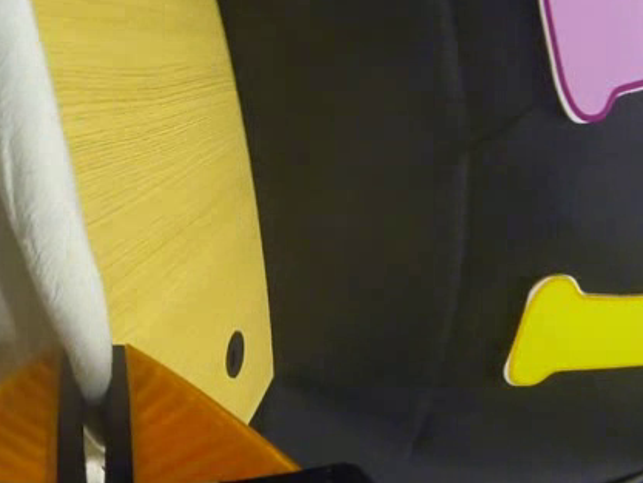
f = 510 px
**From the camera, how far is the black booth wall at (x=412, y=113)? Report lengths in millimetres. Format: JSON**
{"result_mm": 490}

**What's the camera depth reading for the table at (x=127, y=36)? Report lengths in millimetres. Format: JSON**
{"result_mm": 322}

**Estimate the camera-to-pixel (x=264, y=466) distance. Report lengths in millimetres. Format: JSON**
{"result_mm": 89}

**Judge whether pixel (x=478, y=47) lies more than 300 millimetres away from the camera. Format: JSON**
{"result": true}

